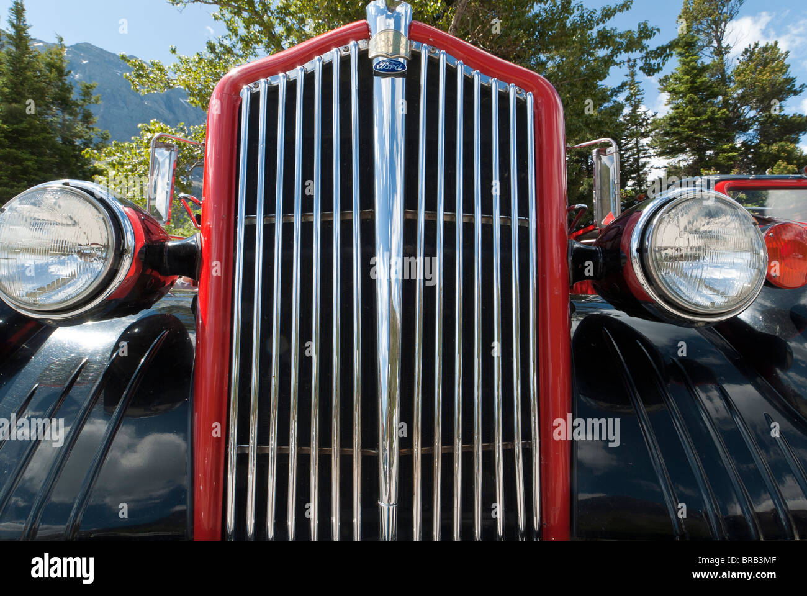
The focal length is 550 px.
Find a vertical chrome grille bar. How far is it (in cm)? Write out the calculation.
Location: (358, 295)
Edge pixels: (354, 41), (358, 537)
Size in pixels = √((358 - 354)² + (537 - 41)²) = 496 px
Actual size ≈ 77.3 cm
Distance from the camera = focal length × actual size / size in pixels = 550 × 77.3 / 496 = 85.7 cm
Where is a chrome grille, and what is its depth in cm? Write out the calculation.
Location: (336, 308)
Edge pixels: (365, 45), (373, 537)
Size in pixels = √((373 - 365)² + (537 - 45)²) = 492 px
Actual size ≈ 74.1 cm
Distance from the camera = focal length × actual size / size in pixels = 550 × 74.1 / 492 = 82.8 cm
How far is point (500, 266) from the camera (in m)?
0.842
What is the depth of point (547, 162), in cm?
90.7
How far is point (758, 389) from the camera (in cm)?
84.9
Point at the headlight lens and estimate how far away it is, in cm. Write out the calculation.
Location: (706, 254)
Edge pixels: (658, 212), (753, 297)
Size in pixels = √((753 - 658)² + (297 - 212)²) = 127 px
Actual size ≈ 17.8 cm
Distance from the camera = focal length × actual size / size in pixels = 550 × 17.8 / 127 = 77.1 cm
